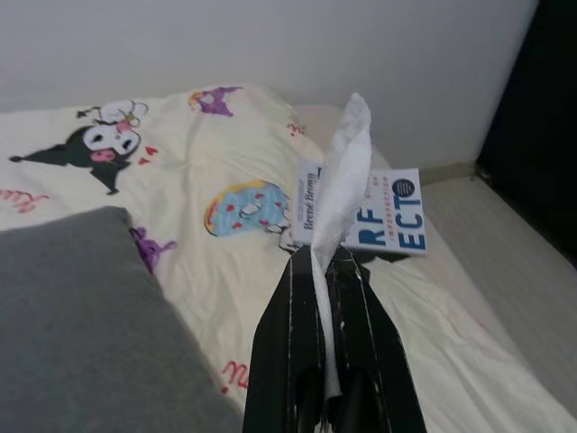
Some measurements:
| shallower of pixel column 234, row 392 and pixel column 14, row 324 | Pixel column 14, row 324 |
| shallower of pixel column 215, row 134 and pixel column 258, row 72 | Pixel column 215, row 134 |
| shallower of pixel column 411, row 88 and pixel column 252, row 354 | Pixel column 252, row 354 |
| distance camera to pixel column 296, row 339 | 6.9 cm |
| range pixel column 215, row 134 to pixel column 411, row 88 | 56.5 cm |
